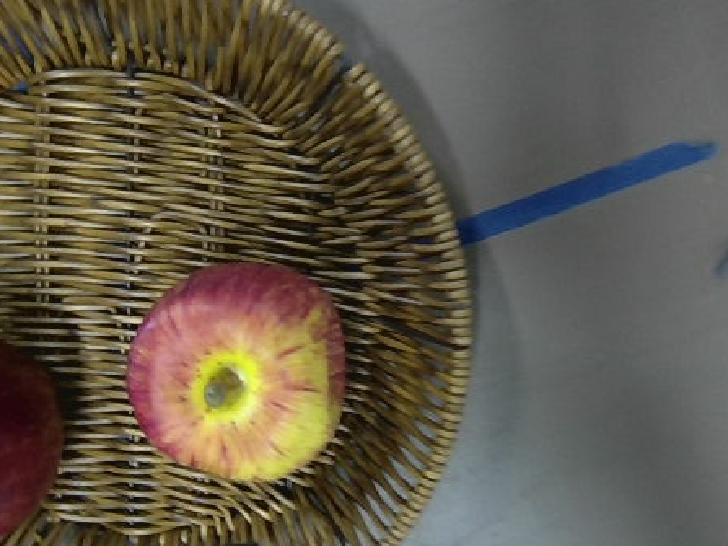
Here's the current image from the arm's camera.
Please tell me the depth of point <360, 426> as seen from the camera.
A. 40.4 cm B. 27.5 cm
B

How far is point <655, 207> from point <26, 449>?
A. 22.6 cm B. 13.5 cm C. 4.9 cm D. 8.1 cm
A

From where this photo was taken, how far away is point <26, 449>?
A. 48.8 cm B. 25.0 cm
B

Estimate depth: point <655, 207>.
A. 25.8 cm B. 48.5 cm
A

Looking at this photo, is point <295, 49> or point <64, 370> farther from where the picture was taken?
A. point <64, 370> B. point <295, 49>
A

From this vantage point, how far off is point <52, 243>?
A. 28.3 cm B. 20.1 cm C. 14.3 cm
A

